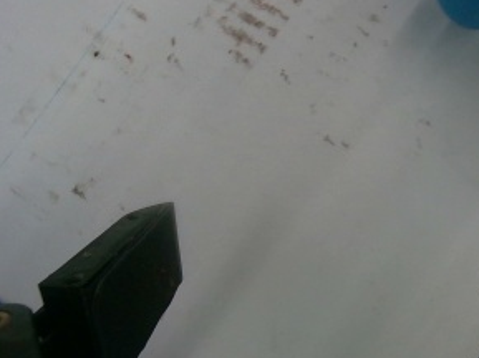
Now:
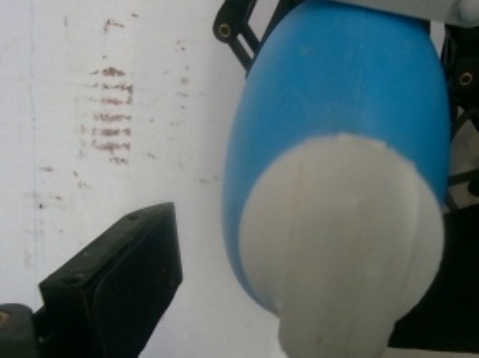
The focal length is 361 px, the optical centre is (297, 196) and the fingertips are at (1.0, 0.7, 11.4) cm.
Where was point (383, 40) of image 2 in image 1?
out of view
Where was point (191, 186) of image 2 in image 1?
[310, 139]
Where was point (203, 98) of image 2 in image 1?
[383, 49]
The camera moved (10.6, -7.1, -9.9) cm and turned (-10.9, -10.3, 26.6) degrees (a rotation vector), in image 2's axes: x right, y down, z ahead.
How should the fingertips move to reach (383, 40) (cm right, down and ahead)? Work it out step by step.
Match in image 1: out of view, so can't triangulate
Depth by eye ≈ 10.1 cm
Right of the camera = (x − centre x) × depth ÷ focal length = (383 − 297) × 10.1 ÷ 361 = 2.4 cm
Down from the camera = (y − centre y) × depth ÷ focal length = (40 − 196) × 10.1 ÷ 361 = -4.4 cm
Offset = (right, down, depth) − fingertips = (2.4, -4.4, 10.1) − (1.0, 0.7, 11.4) = (1.4, -5.1, -1.3) cm
Would closing now pinch that exact spot? no
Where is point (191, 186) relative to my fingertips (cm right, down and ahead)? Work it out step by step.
Match in image 1: (310, 139)
Lens distortion: small
With the camera's turn undone = (310, 139) rotated by (10.9, 10.3, -26.6) degrees = (331, 51)
Parallax in x = 331 − 191 = 140 px
Pixels from centre = 331 − 297 = 34 px
Depth = (focal length × move right − pixels from centre × move ahead) ÷ parallax = (361 × 10.6 − 34 × (-9.9)) ÷ 140 = (3826.6 − (-336.6)) ÷ 140 = 4163.2 ÷ 140 = 29.7 cm
Right of the camera = (x − centre x) × depth ÷ focal length = (191 − 297) × 29.7 ÷ 361 = -8.7 cm
Down from the camera = (y − centre y) × depth ÷ focal length = (186 − 196) × 29.7 ÷ 361 = -0.8 cm
Offset = (right, down, depth) − fingertips = (-8.7, -0.8, 29.7) − (1.0, 0.7, 11.4) = (-9.7, -1.5, 18.3) cm
Would closing now pinch that exact spot? no
